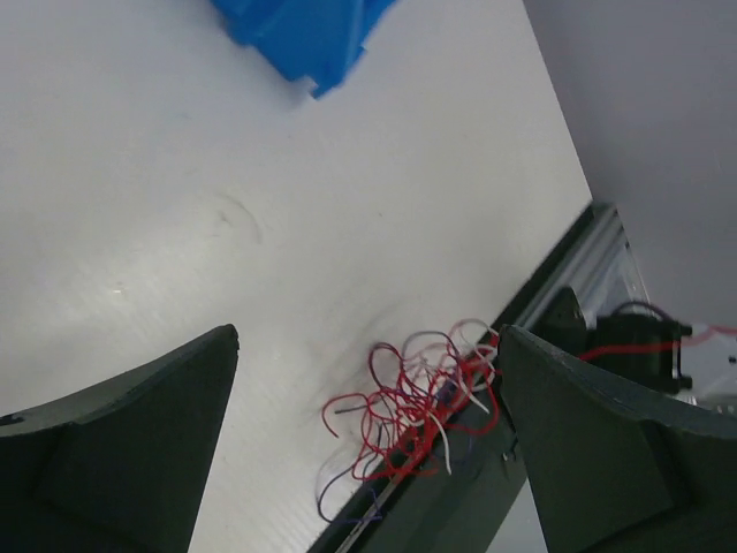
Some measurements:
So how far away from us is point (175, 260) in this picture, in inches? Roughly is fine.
11
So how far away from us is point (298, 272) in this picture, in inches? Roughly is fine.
13
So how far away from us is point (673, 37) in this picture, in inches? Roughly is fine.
21
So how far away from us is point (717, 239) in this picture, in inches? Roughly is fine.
25
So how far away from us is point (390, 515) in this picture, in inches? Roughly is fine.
15
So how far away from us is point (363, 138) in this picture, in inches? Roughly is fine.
15
